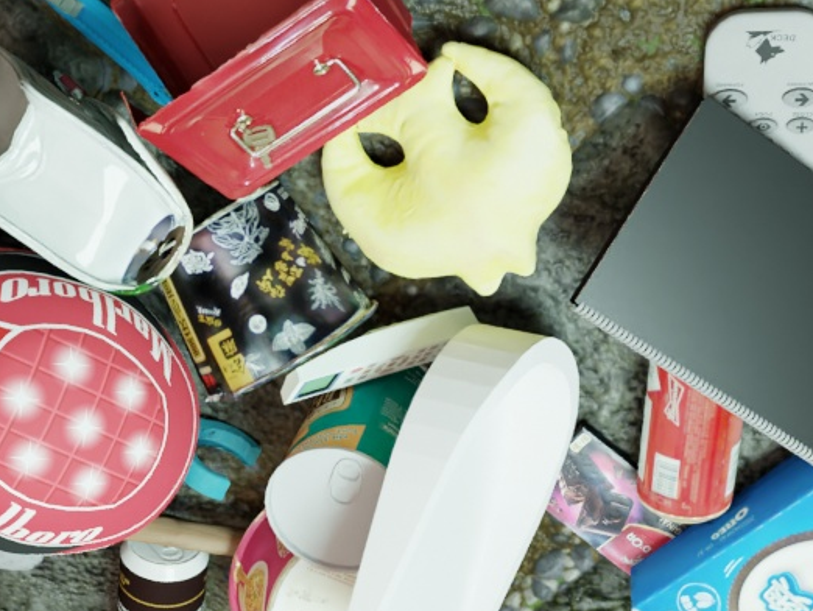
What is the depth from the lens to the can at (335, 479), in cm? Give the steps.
Edges: (410, 368), (340, 569)
True size across the view ≈ 15.0 cm
Apparent size = √((410 − 340)² + (569 − 368)²) = 213 px
Focal length ≈ 1430 px
Depth = focal length × true size ÷ apparent size = 1430 × 15.0 ÷ 213 = 100.7 cm
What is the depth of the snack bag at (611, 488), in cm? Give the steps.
Edges: (569, 443), (672, 537)
True size across the view ≈ 10.3 cm
Apparent size = √((672 − 569)² + (537 − 443)²) = 139 px
Depth = focal length × true size ÷ apparent size = 1430 × 10.3 ÷ 139 = 106.0 cm
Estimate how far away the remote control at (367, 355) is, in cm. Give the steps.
Edges: (283, 379), (479, 321)
True size across the view ≈ 13.9 cm
Apparent size = √((479 − 283)² + (379 − 321)²) = 204 px
Depth = focal length × true size ÷ apparent size = 1430 × 13.9 ÷ 204 = 97.4 cm
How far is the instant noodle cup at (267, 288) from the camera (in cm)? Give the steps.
Edges: (180, 336), (329, 248)
True size across the view ≈ 11.7 cm
Apparent size = √((329 − 180)² + (336 − 248)²) = 173 px
Depth = focal length × true size ÷ apparent size = 1430 × 11.7 ÷ 173 = 96.7 cm
